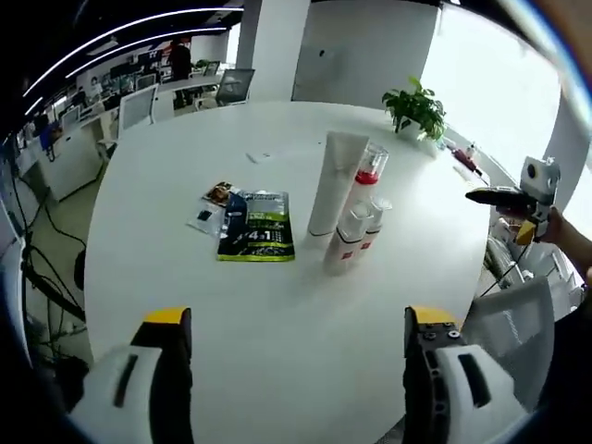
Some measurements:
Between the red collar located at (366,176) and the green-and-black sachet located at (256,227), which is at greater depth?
The green-and-black sachet.
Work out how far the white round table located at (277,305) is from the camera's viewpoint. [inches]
Roughly 9 inches.
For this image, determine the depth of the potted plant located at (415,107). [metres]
Roughly 0.71 metres.
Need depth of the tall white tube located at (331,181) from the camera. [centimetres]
Roughly 22 centimetres.
